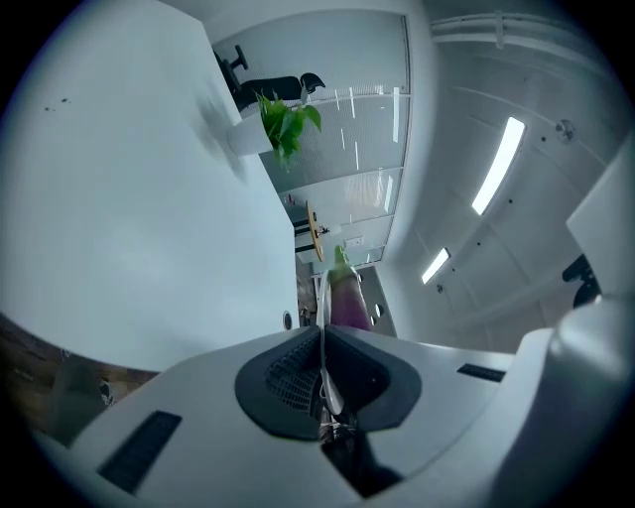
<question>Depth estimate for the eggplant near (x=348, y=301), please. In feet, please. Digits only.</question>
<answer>0.4</answer>
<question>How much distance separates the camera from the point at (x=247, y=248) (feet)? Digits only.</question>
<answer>1.0</answer>
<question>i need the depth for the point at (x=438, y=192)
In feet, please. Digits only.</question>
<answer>8.2</answer>
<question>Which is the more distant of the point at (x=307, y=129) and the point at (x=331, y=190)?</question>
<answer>point at (x=331, y=190)</answer>
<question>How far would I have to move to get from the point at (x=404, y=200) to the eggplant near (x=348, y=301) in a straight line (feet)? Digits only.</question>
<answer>10.6</answer>
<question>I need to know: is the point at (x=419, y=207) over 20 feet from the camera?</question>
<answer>no</answer>
